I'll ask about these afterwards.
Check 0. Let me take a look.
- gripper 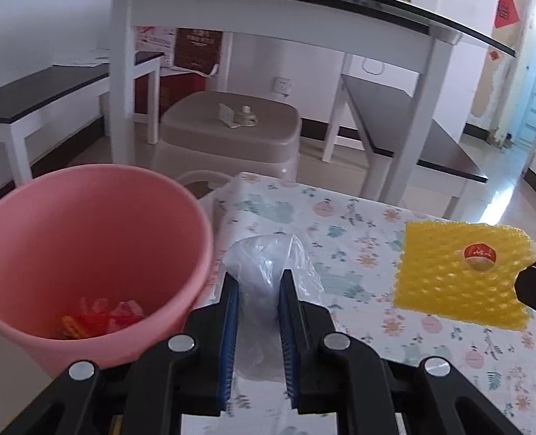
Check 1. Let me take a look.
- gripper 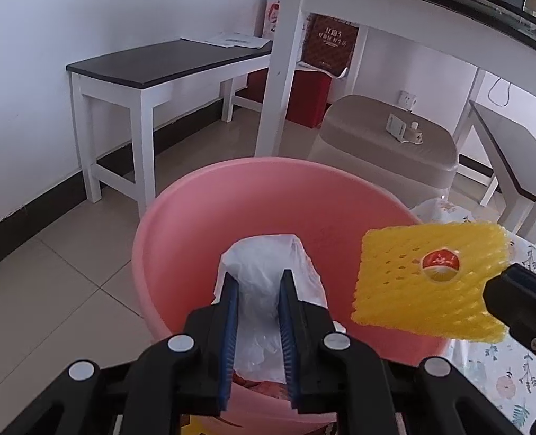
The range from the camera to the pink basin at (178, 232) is 0.238 m.
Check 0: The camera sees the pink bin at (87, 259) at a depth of 0.337 m.
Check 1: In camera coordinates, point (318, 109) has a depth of 1.625 m.
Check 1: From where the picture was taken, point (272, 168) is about 0.288 m away.
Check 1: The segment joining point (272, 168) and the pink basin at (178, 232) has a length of 0.103 m.
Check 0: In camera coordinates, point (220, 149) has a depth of 0.570 m.
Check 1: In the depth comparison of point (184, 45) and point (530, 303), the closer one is point (530, 303).
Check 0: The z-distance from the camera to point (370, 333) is 0.256 m.
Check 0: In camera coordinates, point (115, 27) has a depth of 0.497 m.
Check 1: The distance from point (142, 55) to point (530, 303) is 0.988 m.
